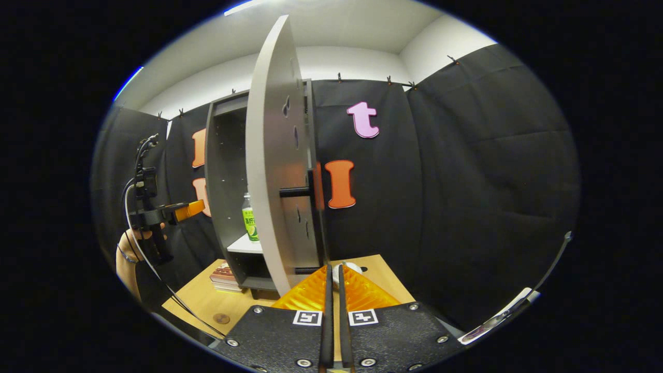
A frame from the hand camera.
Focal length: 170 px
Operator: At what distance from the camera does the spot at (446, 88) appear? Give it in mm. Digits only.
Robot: 619
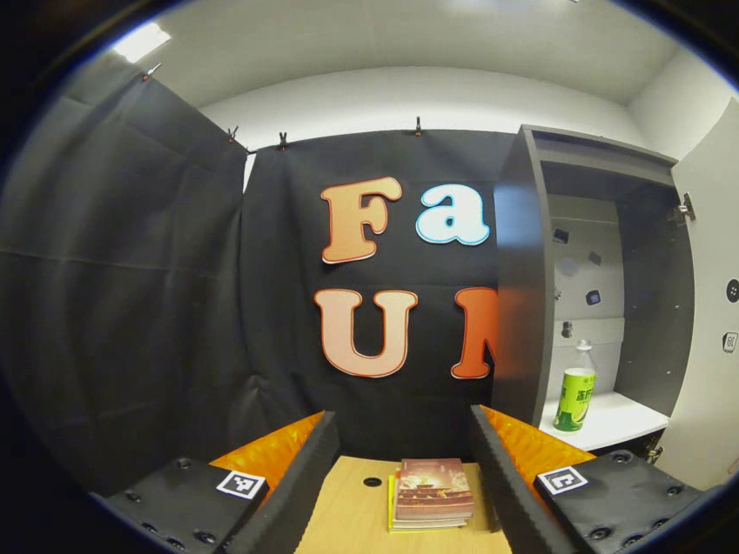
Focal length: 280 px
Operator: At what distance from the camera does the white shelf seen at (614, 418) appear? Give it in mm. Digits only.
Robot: 328
